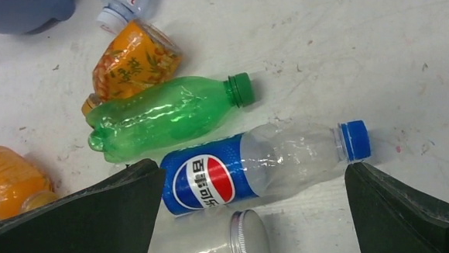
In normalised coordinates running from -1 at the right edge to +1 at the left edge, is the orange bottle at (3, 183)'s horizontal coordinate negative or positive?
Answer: positive
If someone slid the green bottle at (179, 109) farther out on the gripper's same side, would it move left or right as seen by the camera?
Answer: left
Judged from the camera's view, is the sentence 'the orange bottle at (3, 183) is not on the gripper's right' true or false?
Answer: true
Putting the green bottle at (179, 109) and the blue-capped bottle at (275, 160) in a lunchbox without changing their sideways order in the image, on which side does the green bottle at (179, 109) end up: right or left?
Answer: left
